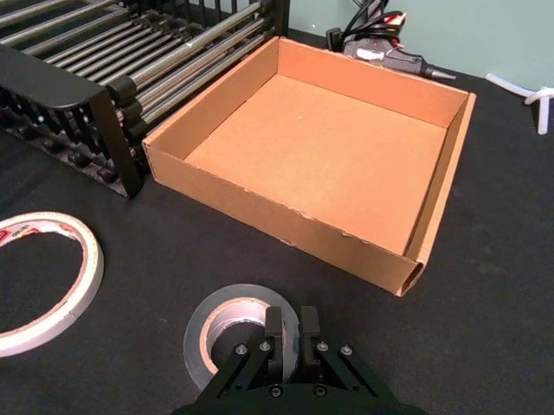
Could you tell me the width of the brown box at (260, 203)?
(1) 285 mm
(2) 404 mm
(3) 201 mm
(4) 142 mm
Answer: 3
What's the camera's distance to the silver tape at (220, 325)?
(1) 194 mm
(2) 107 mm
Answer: 1
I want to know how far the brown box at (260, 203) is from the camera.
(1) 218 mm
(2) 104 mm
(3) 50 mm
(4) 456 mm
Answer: 1
